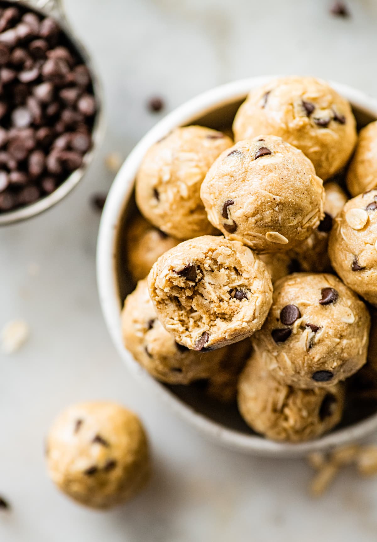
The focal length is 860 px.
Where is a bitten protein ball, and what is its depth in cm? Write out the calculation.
Location: (210, 291)
Edge pixels: (148, 284), (270, 299)
Size in the image = √((270 - 148)² + (299 - 284)²) = 123 px
Actual size ≈ 3.8 cm
Depth = focal length × actual size / size in the image = 860 × 3.8 / 123 = 26.6 cm
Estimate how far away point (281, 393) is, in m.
0.319
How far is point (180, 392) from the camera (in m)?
0.349
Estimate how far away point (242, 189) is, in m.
0.267
